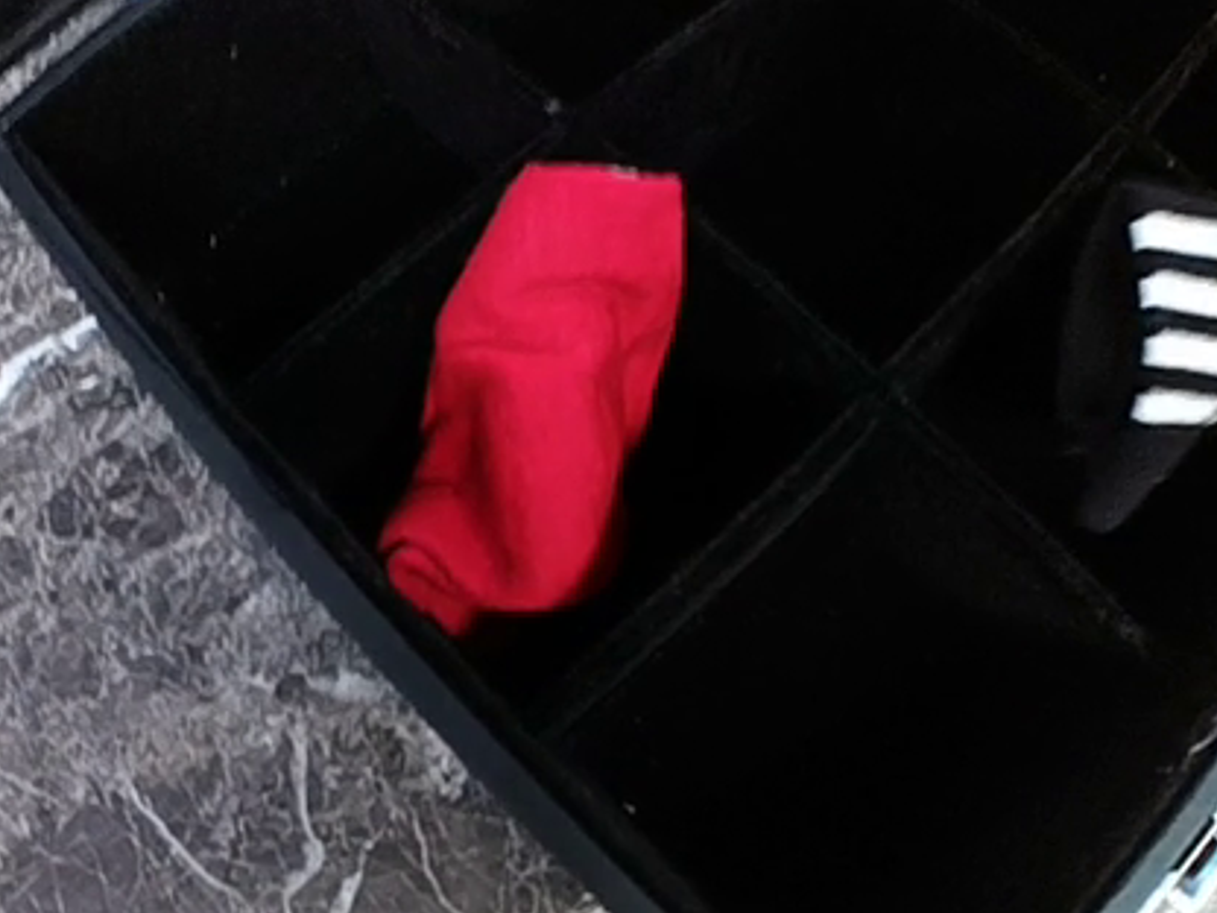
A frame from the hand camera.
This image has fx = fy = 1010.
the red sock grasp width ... 0.041 m.
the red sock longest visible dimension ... 0.081 m.
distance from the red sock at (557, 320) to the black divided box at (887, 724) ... 0.103 m.
